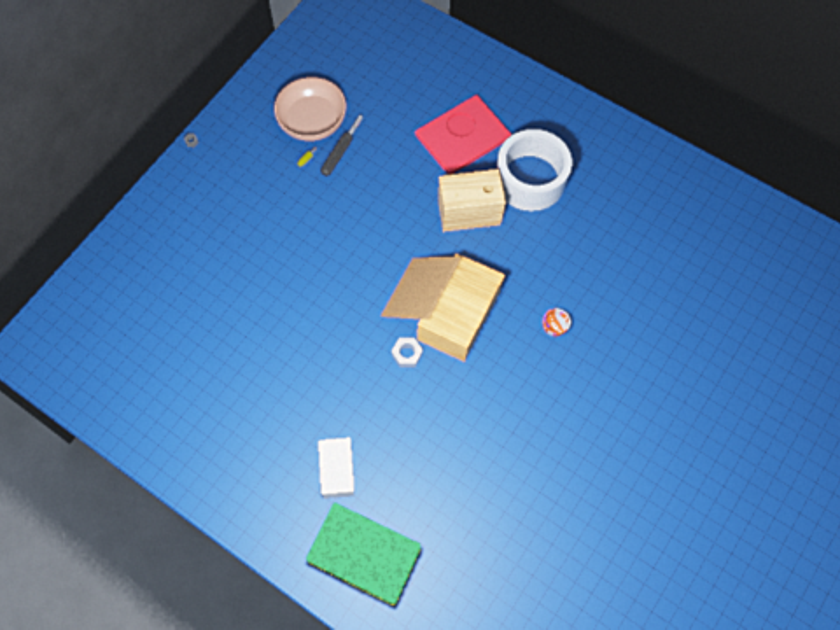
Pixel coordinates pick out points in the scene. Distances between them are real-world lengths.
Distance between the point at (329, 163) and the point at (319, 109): 9.7 centimeters
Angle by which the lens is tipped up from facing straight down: 23 degrees
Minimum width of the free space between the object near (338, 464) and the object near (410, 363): 11.4 centimeters
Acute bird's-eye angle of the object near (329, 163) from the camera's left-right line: 62 degrees
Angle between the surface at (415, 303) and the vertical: 47 degrees
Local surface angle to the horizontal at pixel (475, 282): 0 degrees
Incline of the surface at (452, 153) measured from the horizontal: 0 degrees
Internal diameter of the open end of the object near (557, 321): 2.9 centimeters
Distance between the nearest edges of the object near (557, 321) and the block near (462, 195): 13.9 centimeters
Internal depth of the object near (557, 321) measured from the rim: 1.2 centimeters
